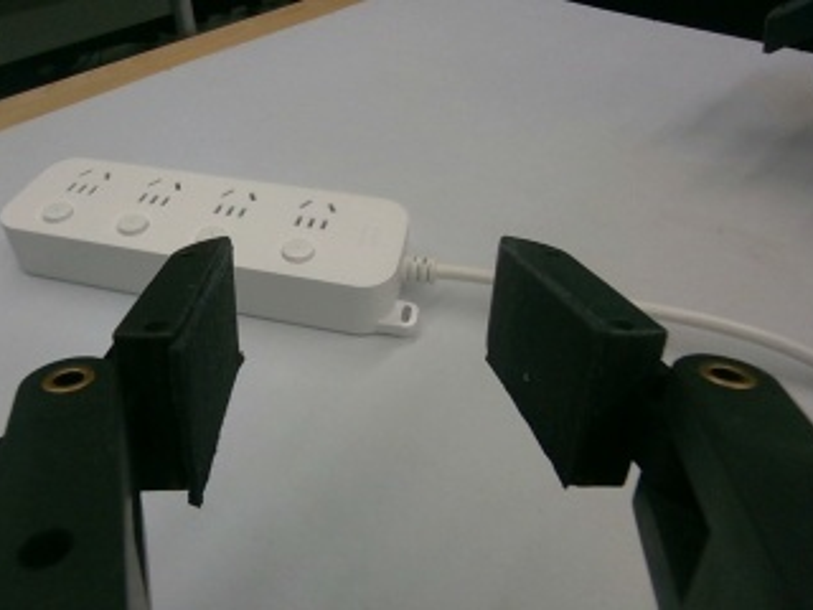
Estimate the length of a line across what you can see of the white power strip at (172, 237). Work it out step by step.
Actual span ~ 20.1 cm
Opposite edges: (1, 213), (401, 271)
Apparent span = sqrt((401 - 1)**2 + (271 - 213)**2) = 404 px
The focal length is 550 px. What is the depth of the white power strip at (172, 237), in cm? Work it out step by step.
Depth = focal length * actual span / apparent span = 550 * 20.1 / 404 = 27.4 cm
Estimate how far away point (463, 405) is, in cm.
23.0
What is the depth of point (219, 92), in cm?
44.5
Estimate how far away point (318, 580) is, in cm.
18.1
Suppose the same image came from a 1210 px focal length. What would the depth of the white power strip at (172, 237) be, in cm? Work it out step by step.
Depth = focal length * actual span / apparent span = 1210 * 20.1 / 404 = 60.2 cm
